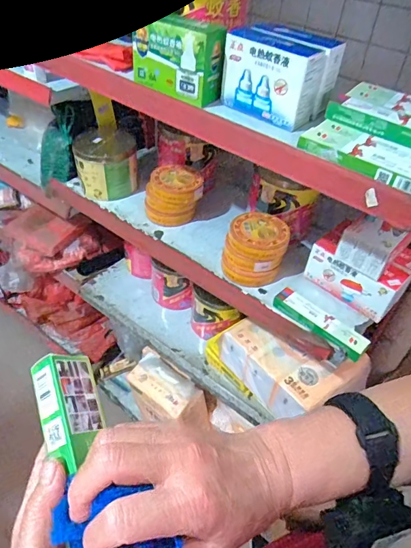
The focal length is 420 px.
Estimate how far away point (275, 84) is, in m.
0.577
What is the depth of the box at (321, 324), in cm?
72.1
